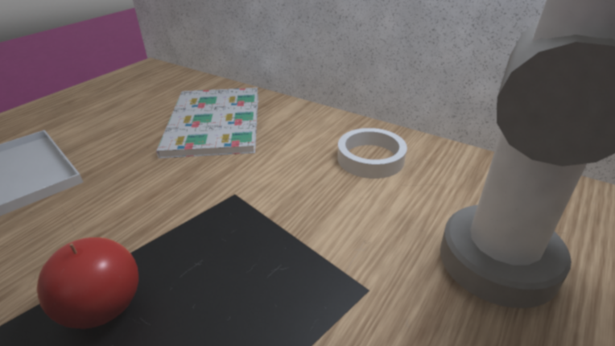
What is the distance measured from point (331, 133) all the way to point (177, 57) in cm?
45.2

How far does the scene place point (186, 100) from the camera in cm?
71.3

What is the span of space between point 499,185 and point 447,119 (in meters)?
0.281

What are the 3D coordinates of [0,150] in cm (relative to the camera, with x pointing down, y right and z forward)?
(-3.5, -46.6, 60.1)

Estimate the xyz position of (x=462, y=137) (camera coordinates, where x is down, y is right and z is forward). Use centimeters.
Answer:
(-5.3, 23.5, 60.6)

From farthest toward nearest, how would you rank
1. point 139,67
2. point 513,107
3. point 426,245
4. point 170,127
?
1. point 139,67
2. point 170,127
3. point 426,245
4. point 513,107

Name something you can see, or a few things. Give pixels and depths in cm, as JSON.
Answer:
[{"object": "book", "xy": [212, 124], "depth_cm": 64.1}]

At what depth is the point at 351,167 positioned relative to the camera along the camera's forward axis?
0.543 metres

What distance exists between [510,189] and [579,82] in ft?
0.349

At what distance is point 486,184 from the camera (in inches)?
14.41

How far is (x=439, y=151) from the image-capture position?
1.939 feet

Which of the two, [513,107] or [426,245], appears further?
[426,245]

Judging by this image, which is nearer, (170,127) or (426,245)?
(426,245)

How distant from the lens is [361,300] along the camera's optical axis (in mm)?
381

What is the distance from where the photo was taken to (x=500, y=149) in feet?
1.102

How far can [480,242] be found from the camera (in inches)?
15.01

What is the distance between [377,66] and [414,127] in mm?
114

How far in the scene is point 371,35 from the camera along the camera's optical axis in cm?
60.5
